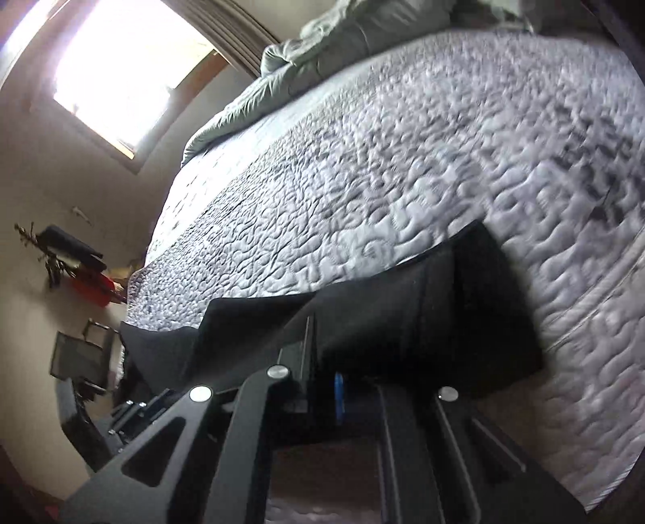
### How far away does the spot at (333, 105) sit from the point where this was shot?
Maybe 42.1 cm.

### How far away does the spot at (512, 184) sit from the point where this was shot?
Maybe 13.4 cm.

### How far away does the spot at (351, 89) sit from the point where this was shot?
Maybe 41.2 cm.

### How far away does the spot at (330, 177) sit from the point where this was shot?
Maybe 28.2 cm.

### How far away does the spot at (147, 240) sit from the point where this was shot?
Maybe 218.2 cm.

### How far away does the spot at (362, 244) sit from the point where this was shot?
Maybe 20.5 cm.

